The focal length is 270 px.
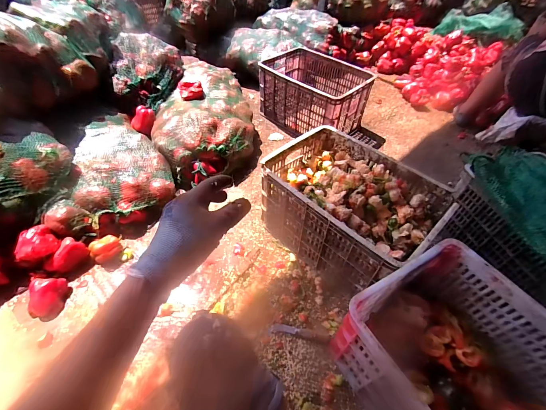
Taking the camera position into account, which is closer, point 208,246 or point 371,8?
point 208,246

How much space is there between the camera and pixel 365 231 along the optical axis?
798mm

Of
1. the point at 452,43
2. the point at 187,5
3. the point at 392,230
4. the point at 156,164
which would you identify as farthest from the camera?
the point at 452,43

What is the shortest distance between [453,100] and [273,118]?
119.5 centimetres

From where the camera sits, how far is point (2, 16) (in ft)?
3.176

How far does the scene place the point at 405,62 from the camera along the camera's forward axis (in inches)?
83.59

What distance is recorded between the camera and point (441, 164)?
1329 mm

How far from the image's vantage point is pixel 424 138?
1540mm

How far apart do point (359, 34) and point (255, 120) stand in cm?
130.7

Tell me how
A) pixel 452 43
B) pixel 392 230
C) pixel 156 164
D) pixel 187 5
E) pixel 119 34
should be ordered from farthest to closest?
1. pixel 452 43
2. pixel 187 5
3. pixel 119 34
4. pixel 156 164
5. pixel 392 230

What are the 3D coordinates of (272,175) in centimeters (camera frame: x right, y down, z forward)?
(-0.3, -8.9, 82.3)

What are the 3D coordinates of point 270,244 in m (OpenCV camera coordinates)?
(-0.008, 0.149, 1.027)

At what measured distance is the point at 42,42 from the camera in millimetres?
1018

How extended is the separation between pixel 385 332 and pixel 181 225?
0.677 metres

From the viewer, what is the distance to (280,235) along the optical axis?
39.39 inches

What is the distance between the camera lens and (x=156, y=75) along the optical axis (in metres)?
1.323

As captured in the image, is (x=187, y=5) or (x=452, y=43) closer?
(x=187, y=5)

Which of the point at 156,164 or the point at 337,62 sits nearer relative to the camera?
the point at 156,164

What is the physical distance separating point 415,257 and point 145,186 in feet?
3.037

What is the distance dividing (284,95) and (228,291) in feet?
3.392

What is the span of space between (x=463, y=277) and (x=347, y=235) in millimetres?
317

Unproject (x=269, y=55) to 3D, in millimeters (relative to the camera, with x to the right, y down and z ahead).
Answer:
(-21, -943, 1706)

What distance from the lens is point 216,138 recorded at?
114.6 centimetres
